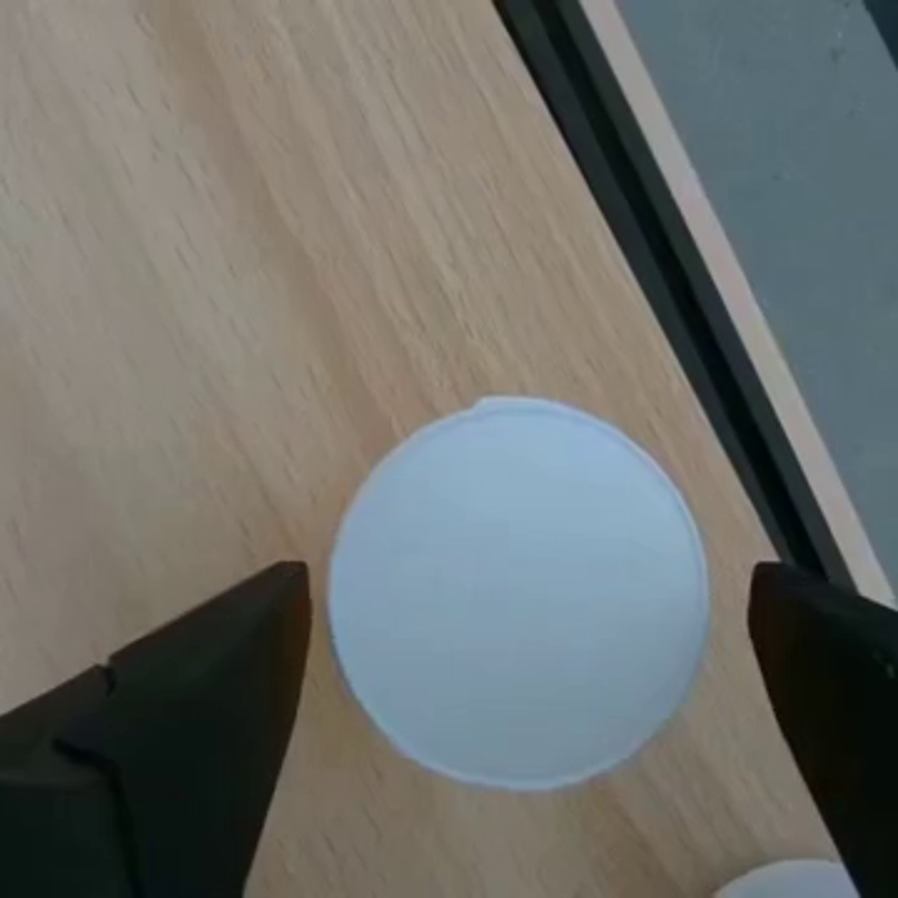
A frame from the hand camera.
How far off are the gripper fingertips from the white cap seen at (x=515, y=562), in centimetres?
1.7 cm
